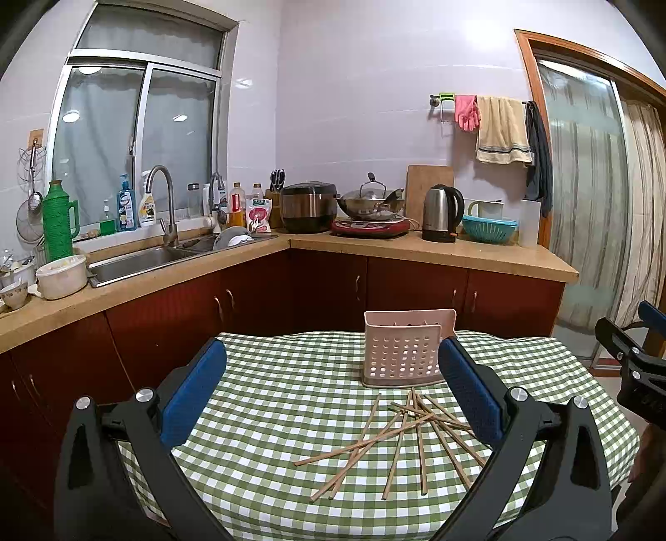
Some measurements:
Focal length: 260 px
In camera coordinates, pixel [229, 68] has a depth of 119 cm.
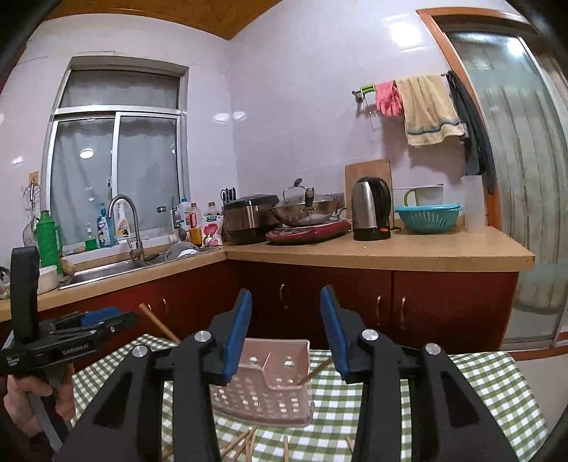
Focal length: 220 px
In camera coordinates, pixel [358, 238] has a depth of 79 cm.
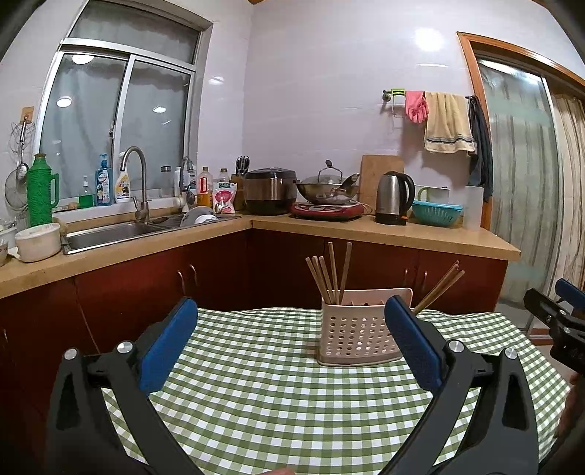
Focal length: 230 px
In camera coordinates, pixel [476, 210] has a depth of 81 cm.
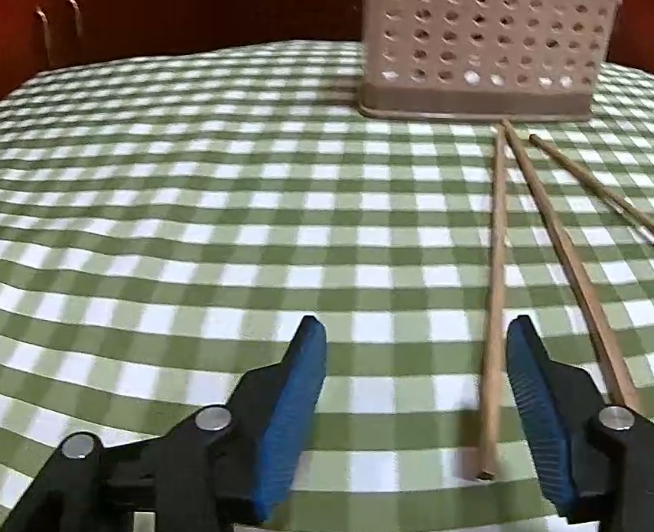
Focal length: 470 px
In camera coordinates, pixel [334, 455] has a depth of 14 cm.
